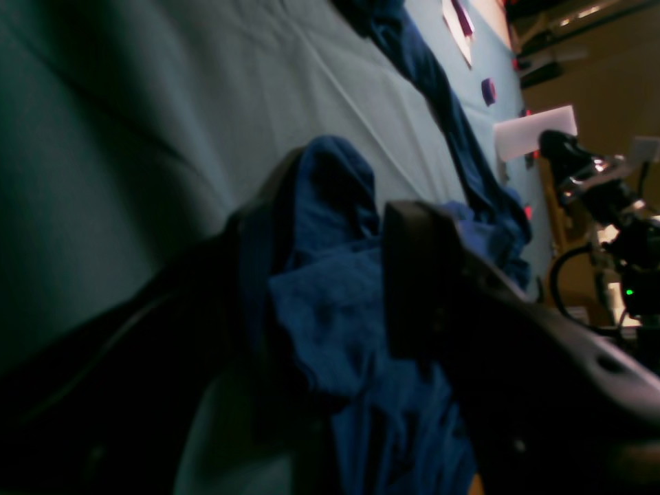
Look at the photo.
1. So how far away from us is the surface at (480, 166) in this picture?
Maybe 54.2 cm.
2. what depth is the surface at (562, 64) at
Maybe 266.3 cm.
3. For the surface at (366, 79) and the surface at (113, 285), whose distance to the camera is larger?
It's the surface at (366, 79).
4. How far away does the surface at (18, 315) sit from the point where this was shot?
Looks like 11.6 cm.
